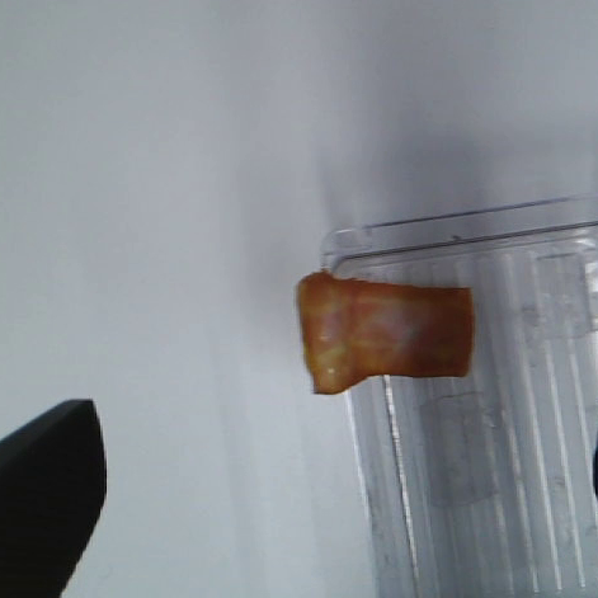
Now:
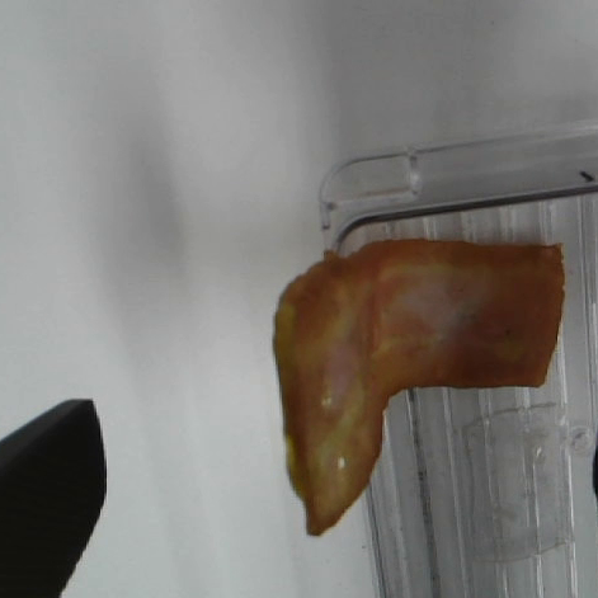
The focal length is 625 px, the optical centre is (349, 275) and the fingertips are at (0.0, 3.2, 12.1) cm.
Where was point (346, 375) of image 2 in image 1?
[333, 331]
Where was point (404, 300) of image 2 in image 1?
[375, 318]
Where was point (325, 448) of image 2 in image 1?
[323, 357]
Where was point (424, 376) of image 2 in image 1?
[391, 367]
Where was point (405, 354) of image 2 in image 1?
[378, 351]
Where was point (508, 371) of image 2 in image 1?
[443, 366]
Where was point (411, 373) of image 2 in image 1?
[382, 364]
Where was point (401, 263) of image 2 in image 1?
[373, 296]
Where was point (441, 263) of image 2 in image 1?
[398, 298]
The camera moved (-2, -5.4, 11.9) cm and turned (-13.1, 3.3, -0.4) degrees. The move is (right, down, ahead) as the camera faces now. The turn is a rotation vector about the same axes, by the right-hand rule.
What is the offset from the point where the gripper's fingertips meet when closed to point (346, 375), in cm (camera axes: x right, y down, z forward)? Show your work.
Match in image 1: (333, 331)
Lens distortion: small
With the camera's turn undone = (333, 331) rotated by (13.1, -3.3, 0.4) degrees = (297, 187)
Parallax in y = 187 − 375 = -188 px
Pixels from centre = 187 − 275 = -88 px
Depth = (focal length × move down − pixels from centre × move ahead) ÷ parallax = (625 × (-5.4) − (-88) × 11.9) ÷ (-188) = (-3375 − (-1047.2)) ÷ (-188) = -2327.8 ÷ (-188) = 12.4 cm
Right of the camera = (x − centre x) × depth ÷ focal length = (346 − 349) × 12.4 ÷ 625 = -0.1 cm
Down from the camera = (y − centre y) × depth ÷ focal length = (375 − 275) × 12.4 ÷ 625 = 2.0 cm
From the fingertips = (right, down, depth) − fingertips = (-0.1, 2.0, 12.4) − (0.0, 3.2, 12.1) = (-0.1, -1.2, 0.3) cm
Would closing now pinch that exact spot? maybe
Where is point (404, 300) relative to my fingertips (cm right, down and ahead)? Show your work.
Match in image 1: (375, 318)
Lens distortion: small
With the camera's turn undone = (375, 318) rotated by (13.1, -3.3, 0.4) degrees = (339, 174)
Parallax in y = 174 − 300 = -126 px
Pixels from centre = 174 − 275 = -101 px
Depth = (focal length × move down − pixels from centre × move ahead) ÷ parallax = (625 × (-5.4) − (-101) × 11.9) ÷ (-126) = (-3375 − (-1201.9)) ÷ (-126) = -2173.1 ÷ (-126) = 17.2 cm
Right of the camera = (x − centre x) × depth ÷ focal length = (404 − 349) × 17.2 ÷ 625 = 1.5 cm
Down from the camera = (y − centre y) × depth ÷ focal length = (300 − 275) × 17.2 ÷ 625 = 0.7 cm
From the fingertips = (right, down, depth) − fingertips = (1.5, 0.7, 17.2) − (0.0, 3.2, 12.1) = (1.5, -2.5, 5.1) cm
Would closing now pinch that exact spot? no
